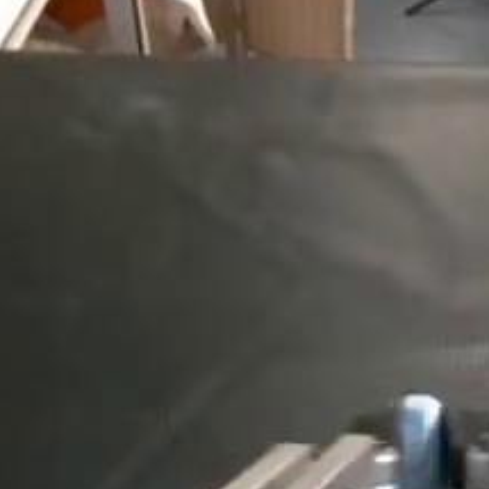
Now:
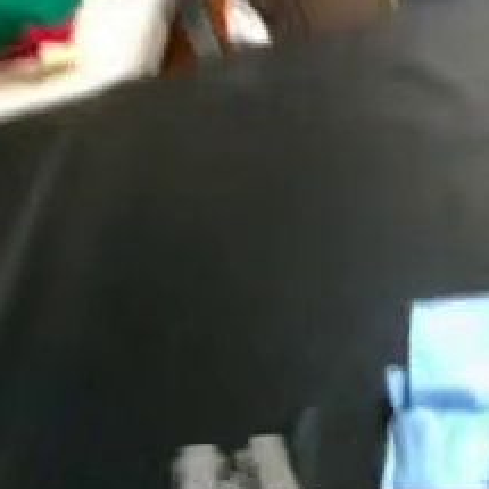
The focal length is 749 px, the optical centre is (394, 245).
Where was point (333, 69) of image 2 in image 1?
[280, 137]
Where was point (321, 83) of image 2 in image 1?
[259, 156]
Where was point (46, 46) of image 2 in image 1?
out of view
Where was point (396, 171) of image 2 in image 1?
[351, 372]
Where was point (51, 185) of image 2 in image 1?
out of view
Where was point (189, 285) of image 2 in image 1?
out of view
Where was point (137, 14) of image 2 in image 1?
out of view
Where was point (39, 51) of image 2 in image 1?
out of view
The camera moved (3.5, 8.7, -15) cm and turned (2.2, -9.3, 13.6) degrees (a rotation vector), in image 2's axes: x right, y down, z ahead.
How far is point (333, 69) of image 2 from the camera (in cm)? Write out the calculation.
Same point in image 1: (280, 137)
Lens distortion: small
Corrected for the turn = (280, 137) rotated by (-2.2, 9.3, -13.6) degrees = (383, 182)
Shift in y = 182 - 69 = 113 px
Pixels from centre = 182 - 245 = -63 px
Depth = (focal length × move down - pixels from centre × move ahead) / shift = (749 × 8.7 - (-63) × (-15)) / 113 = (6516.3 - 945) / 113 = 5571.3 / 113 = 49.3 cm
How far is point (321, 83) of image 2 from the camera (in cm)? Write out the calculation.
Same point in image 1: (259, 156)
Lens distortion: small
Corrected for the turn = (259, 156) rotated by (-2.2, 9.3, -13.6) degrees = (368, 205)
Shift in y = 205 - 83 = 122 px
Pixels from centre = 205 - 245 = -40 px
Depth = (focal length × move down - pixels from centre × move ahead) / shift = (749 × 8.7 - (-40) × (-15)) / 122 = (6516.3 - 600) / 122 = 5916.3 / 122 = 48.5 cm
